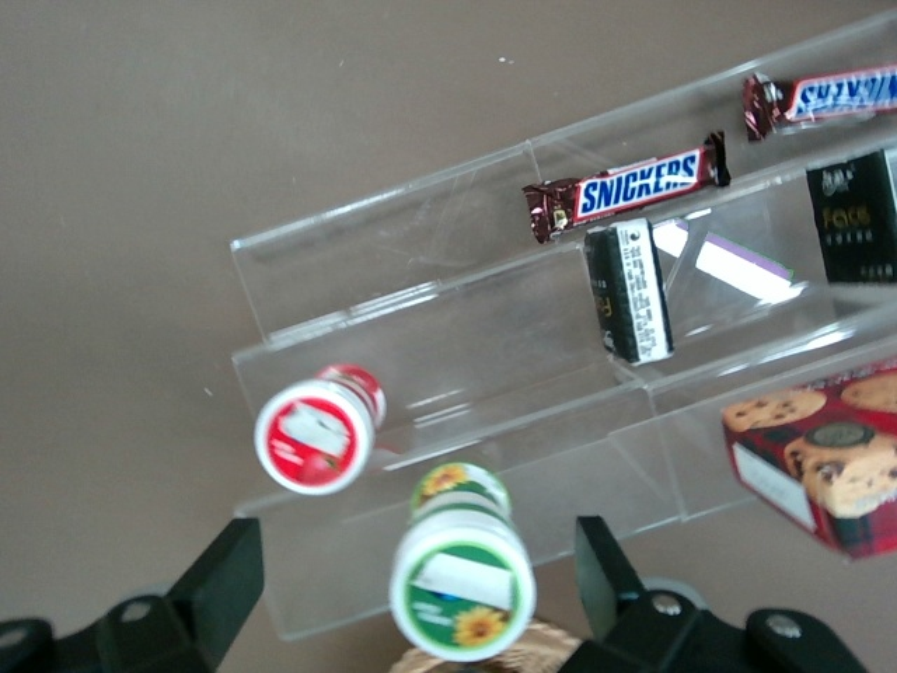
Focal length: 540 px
- Suppose someone at the camera is told the green gum located at (463, 571) is leftward of the red gum located at (318, 428). Were they told the truth?
- No
- Moving the green gum located at (463, 571) only sideways to close the gap with the red gum located at (318, 428), does it go left or right?
- Left
